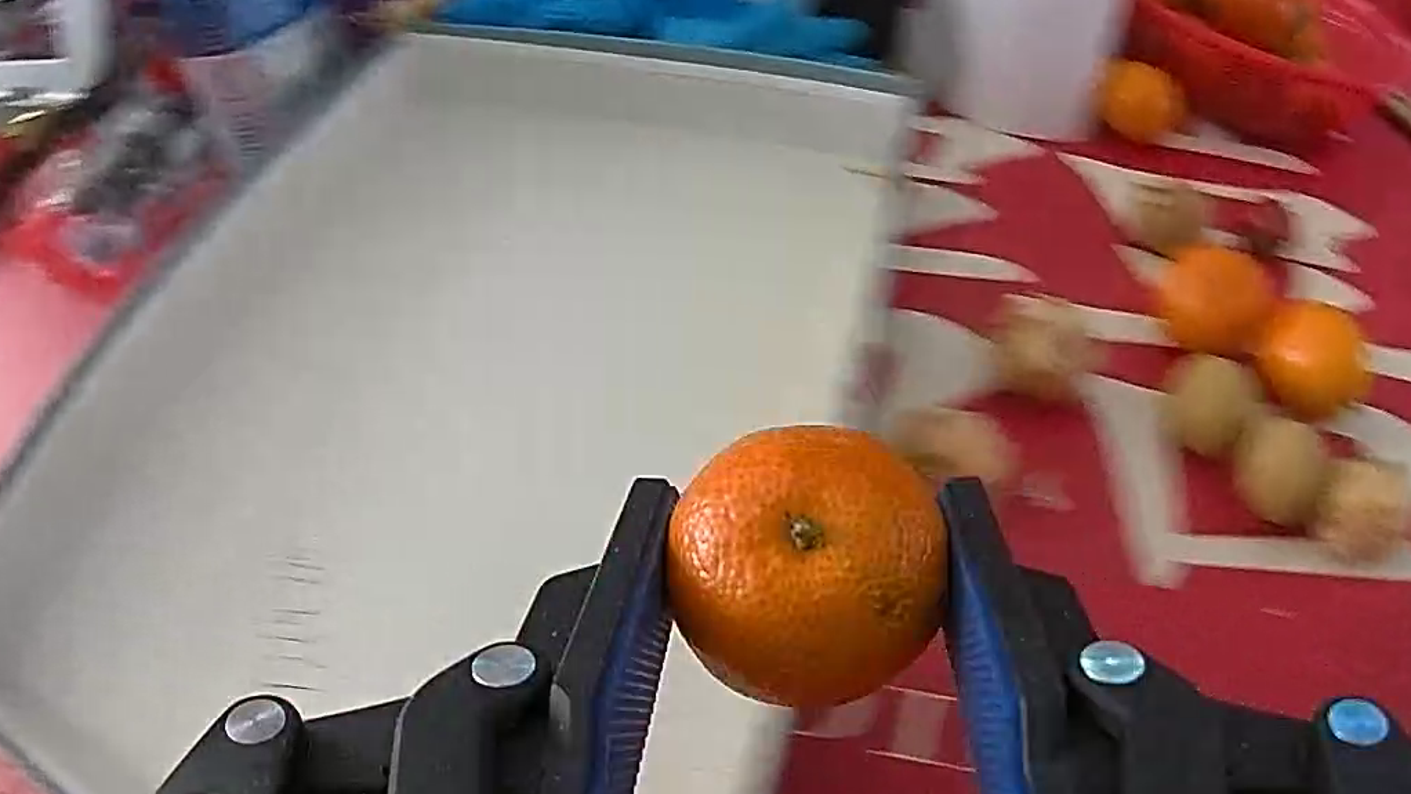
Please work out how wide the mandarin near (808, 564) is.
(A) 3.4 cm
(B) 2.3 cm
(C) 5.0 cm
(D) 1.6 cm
(A) 3.4 cm
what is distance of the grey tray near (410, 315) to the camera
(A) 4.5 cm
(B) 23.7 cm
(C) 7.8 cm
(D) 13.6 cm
(B) 23.7 cm
